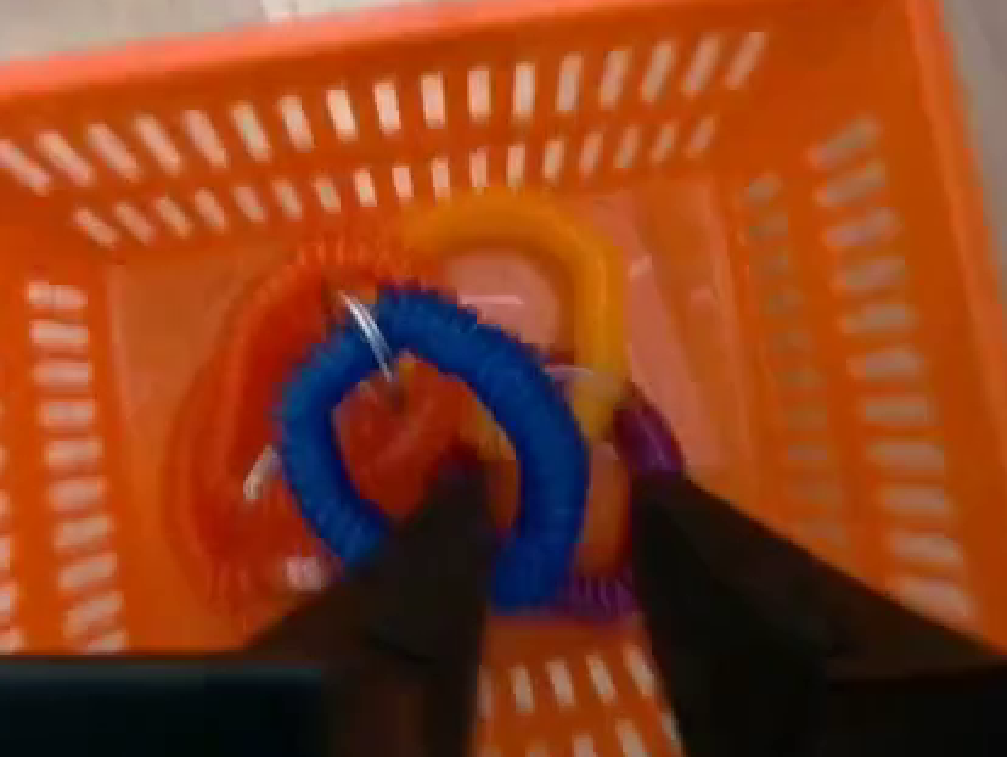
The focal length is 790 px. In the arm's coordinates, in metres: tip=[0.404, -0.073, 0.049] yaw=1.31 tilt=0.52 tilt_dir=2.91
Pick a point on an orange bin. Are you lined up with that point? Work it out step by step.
Orange bin: at (47, 205)
Going straight down, the gripper lands at: (551, 490)
Error right in the picture ≈ -0.084 m
Error up in the picture ≈ 0.046 m
Picture right, in the arm's axes = (cos(yaw), sin(yaw)) = (cos(1.31), sin(1.31)) = (0.258, 0.966)
Picture up, in the arm's axes = (-sin(yaw), cos(yaw)) = (-0.966, 0.258)
Move = error right × picture right + error up × picture up = -0.084 × (0.258, 0.966) + 0.046 × (-0.966, 0.258) = (-0.066, -0.069) m
Target = tip + move = (0.404, -0.073) + (-0.066, -0.069) = (0.338, -0.142) m
Length of the move = √((-0.066)² + (-0.069)²) = 0.095 m
Lined up (within 0.02 m)? 0.095 ≥ 0.02, so no
